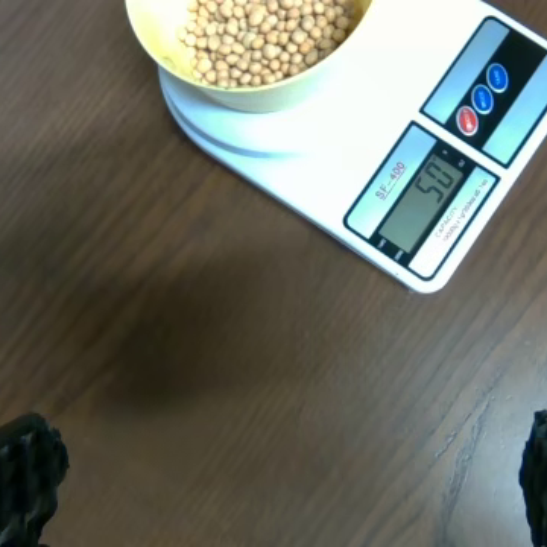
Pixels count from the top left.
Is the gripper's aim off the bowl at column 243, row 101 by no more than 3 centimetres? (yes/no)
no
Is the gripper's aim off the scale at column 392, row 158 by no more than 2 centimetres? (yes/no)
no
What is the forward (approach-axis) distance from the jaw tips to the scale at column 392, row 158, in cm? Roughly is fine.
19 centimetres
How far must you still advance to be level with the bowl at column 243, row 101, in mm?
172 millimetres
